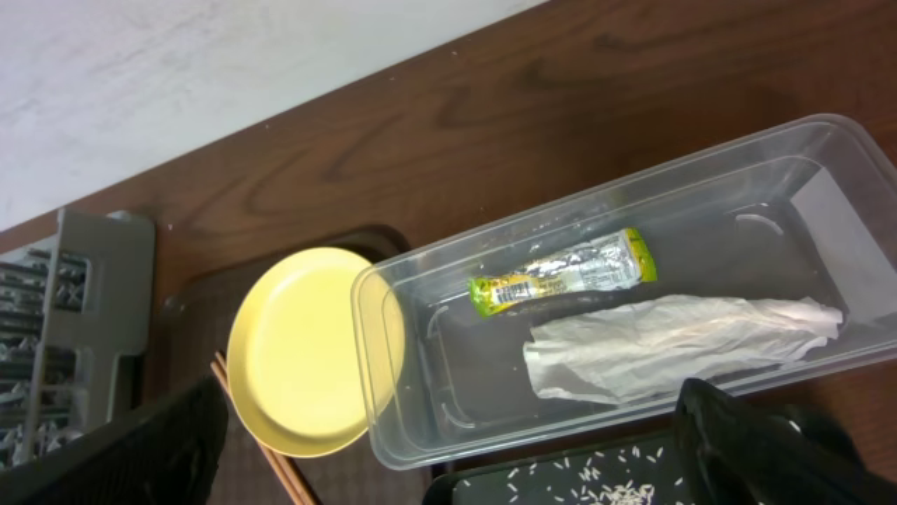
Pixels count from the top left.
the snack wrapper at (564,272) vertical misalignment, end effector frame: 8.4 cm down
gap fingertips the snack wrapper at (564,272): 25.8 cm
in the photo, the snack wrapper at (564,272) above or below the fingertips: above
